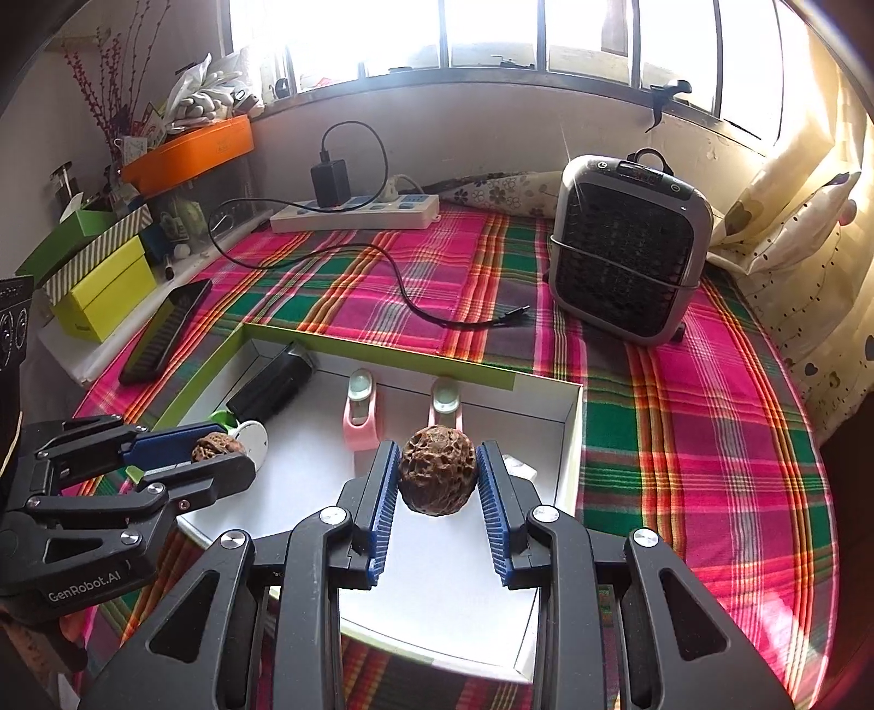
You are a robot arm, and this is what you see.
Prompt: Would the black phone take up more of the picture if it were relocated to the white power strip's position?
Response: no

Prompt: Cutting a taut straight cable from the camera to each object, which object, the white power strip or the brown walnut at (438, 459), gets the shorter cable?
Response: the brown walnut

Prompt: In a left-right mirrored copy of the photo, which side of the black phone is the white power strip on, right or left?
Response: left

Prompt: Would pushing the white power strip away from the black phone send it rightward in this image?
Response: yes

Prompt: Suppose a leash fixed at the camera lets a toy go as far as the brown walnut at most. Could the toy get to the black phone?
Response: no

